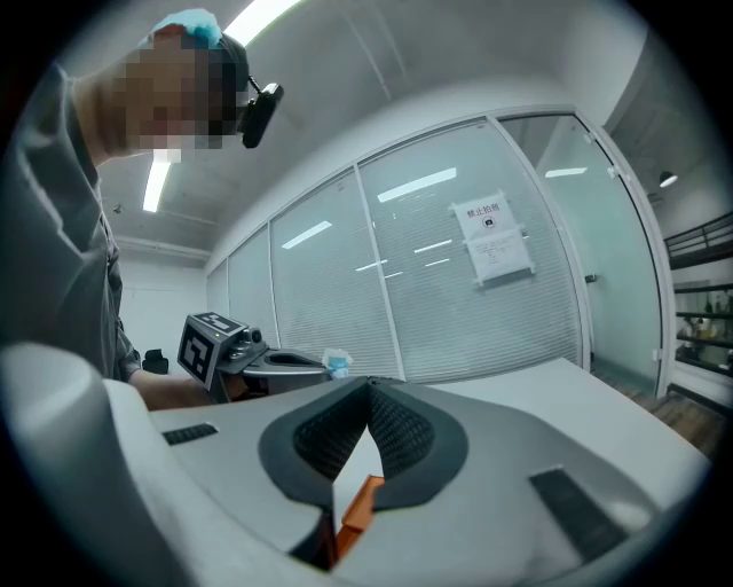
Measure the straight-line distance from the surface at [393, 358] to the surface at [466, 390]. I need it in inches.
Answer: about 18.1 in
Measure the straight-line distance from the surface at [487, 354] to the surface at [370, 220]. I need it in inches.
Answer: about 43.3 in
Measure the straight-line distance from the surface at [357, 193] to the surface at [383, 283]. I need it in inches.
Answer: about 28.6 in
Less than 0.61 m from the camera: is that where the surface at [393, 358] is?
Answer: no
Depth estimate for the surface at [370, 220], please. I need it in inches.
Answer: about 44.8 in
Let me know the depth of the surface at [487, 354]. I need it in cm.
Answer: about 79.6 cm
